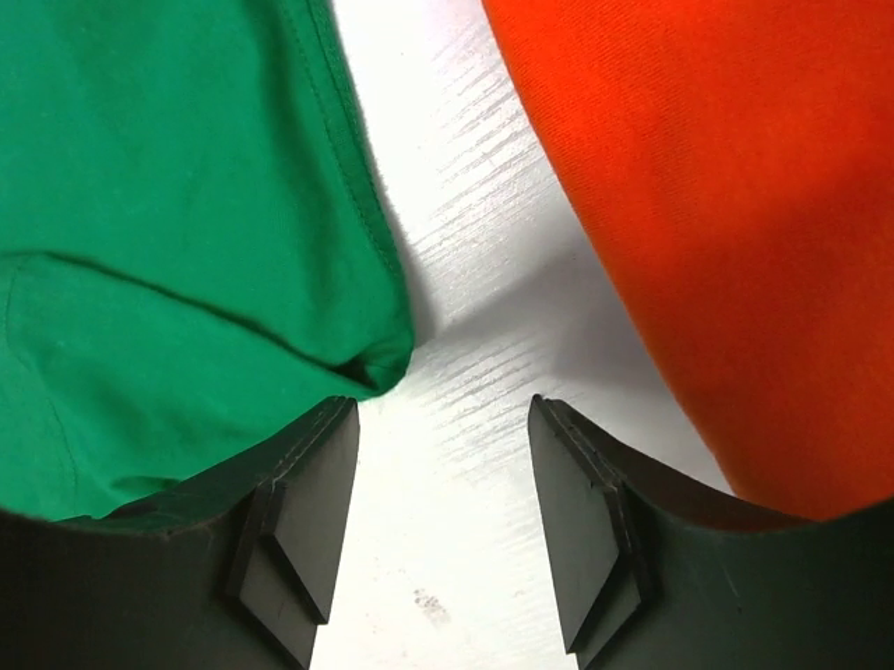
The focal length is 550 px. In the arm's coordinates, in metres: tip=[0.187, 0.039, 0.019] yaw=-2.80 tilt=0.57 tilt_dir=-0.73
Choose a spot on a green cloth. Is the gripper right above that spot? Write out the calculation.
Green cloth: at (203, 279)
Spot straight below the gripper: (455, 368)
Error right in the picture ≈ -0.088 m
Error up in the picture ≈ 0.021 m
Picture right, in the arm's axes = (cos(yaw), sin(yaw)) = (cos(-2.80), sin(-2.80)) = (-0.942, -0.335)
Picture up, in the arm's axes = (-sin(yaw), cos(yaw)) = (0.335, -0.942)
Move = error right × picture right + error up × picture up = -0.088 × (-0.942, -0.335) + 0.021 × (0.335, -0.942) = (0.090, 0.010) m
New position = tip + move = (0.187, 0.039) + (0.090, 0.010) = (0.277, 0.049) m
Length of the move = √(0.090² + 0.010²) = 0.091 m
Lined up (within 0.02 m)? 0.091 ≥ 0.02, so no
